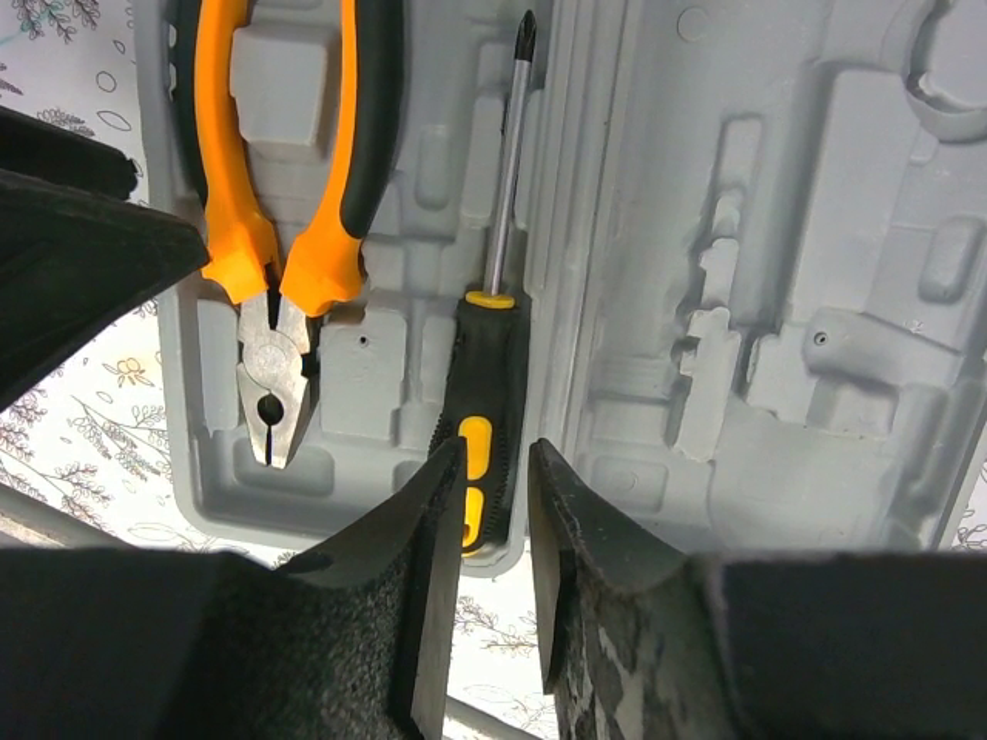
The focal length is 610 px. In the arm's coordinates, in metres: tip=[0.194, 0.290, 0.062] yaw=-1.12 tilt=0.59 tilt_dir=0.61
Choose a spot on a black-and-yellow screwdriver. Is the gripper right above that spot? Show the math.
Black-and-yellow screwdriver: pixel (488, 366)
Spot straight below the gripper: (510, 404)
Offset right in the image ≈ -0.006 m
Offset up in the image ≈ 0.013 m
Image right, in the arm's axes = (cos(yaw), sin(yaw)) = (cos(-1.12), sin(-1.12)) = (0.436, -0.900)
Image up, in the arm's axes = (-sin(yaw), cos(yaw)) = (0.900, 0.436)
Move = offset right · image right + offset up · image up = -0.006 · (0.436, -0.900) + 0.013 · (0.900, 0.436) = (0.009, 0.011) m
New position = tip + move = (0.194, 0.290) + (0.009, 0.011) = (0.203, 0.301) m
Distance to move = √(0.009² + 0.011²) = 0.014 m
Lined up (within 0.02 m)? 0.014 < 0.02, so yes
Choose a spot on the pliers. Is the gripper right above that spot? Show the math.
Pliers: pixel (282, 299)
Spot straight below the gripper: (510, 404)
Offset right in the image ≈ -0.069 m
Offset up in the image ≈ 0.031 m
Image right, in the arm's axes = (cos(yaw), sin(yaw)) = (cos(-1.12), sin(-1.12)) = (0.436, -0.900)
Image up, in the arm's axes = (-sin(yaw), cos(yaw)) = (0.900, 0.436)
Move = offset right · image right + offset up · image up = -0.069 · (0.436, -0.900) + 0.031 · (0.900, 0.436) = (-0.002, 0.076) m
New position = tip + move = (0.194, 0.290) + (-0.002, 0.076) = (0.192, 0.366) m
Distance to move = √((-0.002)² + 0.076²) = 0.076 m
Lined up (within 0.02 m)? 0.076 ≥ 0.02, so no
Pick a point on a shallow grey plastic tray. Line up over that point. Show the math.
Shallow grey plastic tray: pixel (751, 199)
Spot straight below the gripper: (510, 404)
Offset right in the image ≈ 0.070 m
Offset up in the image ≈ 0.060 m
Image right, in the arm's axes = (cos(yaw), sin(yaw)) = (cos(-1.12), sin(-1.12)) = (0.436, -0.900)
Image up, in the arm's axes = (-sin(yaw), cos(yaw)) = (0.900, 0.436)
Move = offset right · image right + offset up · image up = 0.070 · (0.436, -0.900) + 0.060 · (0.900, 0.436) = (0.085, -0.037) m
New position = tip + move = (0.194, 0.290) + (0.085, -0.037) = (0.279, 0.253) m
Distance to move = √(0.085² + (-0.037)²) = 0.093 m
Lined up before moving (within 0.02 m)? 0.093 ≥ 0.02, so no
